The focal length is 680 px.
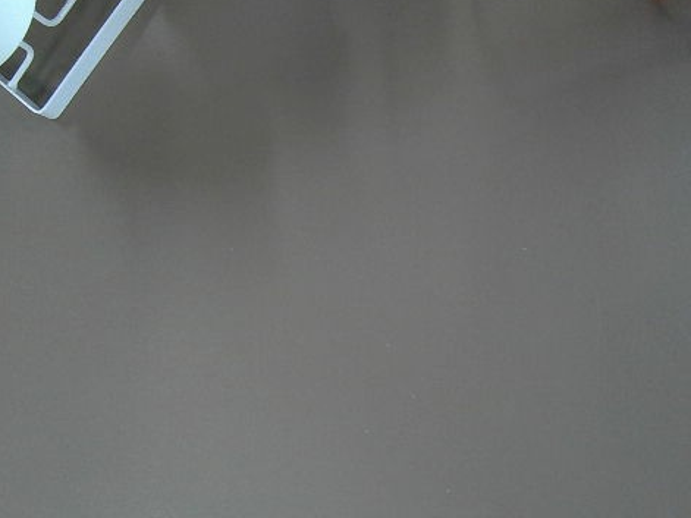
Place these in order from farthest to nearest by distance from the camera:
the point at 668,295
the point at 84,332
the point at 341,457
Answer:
the point at 84,332 > the point at 341,457 > the point at 668,295

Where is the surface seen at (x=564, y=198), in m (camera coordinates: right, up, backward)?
(0.109, 0.030, -0.340)

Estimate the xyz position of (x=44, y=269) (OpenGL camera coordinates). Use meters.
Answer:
(-0.169, -0.006, -0.389)

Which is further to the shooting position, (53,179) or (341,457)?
(53,179)

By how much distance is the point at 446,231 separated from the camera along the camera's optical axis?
0.350 meters

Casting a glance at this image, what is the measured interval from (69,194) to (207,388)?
0.439 ft

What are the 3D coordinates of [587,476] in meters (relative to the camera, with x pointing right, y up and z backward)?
(0.120, -0.108, -0.331)

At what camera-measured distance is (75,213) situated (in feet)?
1.271

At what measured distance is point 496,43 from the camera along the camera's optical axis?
35.0cm

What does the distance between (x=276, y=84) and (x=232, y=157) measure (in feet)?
0.149

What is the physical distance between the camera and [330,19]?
0.367 m

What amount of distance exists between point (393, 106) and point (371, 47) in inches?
1.30

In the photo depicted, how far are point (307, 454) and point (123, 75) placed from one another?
23.0 centimetres

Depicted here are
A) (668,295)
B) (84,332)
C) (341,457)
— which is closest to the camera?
(668,295)

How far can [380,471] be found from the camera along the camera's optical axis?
1.146 feet

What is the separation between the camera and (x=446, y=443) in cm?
34.4

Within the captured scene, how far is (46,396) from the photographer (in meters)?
0.385

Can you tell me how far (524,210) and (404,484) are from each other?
6.04 inches

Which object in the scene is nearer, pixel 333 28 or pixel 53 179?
pixel 333 28

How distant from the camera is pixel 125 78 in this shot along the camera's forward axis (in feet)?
1.266

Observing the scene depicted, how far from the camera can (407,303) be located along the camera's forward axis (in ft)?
1.154

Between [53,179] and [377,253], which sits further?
[53,179]
